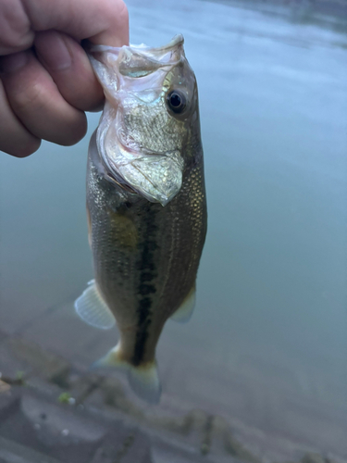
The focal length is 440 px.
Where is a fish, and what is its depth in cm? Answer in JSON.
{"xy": [144, 205], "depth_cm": 20.0}
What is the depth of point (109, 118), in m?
0.192
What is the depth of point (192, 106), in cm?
19.8
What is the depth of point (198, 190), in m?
0.205
